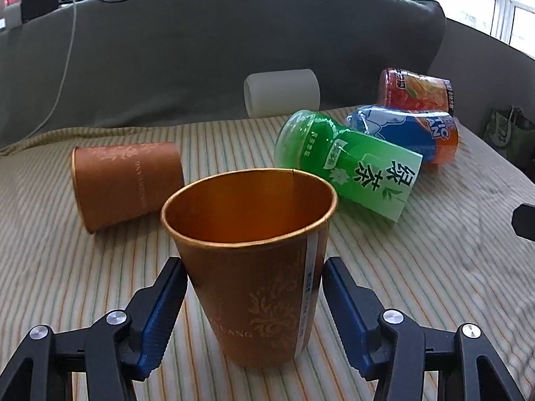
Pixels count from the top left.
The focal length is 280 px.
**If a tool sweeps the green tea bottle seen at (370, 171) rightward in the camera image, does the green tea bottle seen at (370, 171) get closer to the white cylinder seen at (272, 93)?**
No.

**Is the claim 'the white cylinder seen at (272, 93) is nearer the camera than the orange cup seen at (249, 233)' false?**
Yes.

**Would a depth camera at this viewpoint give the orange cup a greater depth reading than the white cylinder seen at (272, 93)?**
No.

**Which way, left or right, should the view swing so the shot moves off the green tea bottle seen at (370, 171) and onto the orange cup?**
Left.

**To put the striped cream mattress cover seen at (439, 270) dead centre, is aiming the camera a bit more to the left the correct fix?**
No.

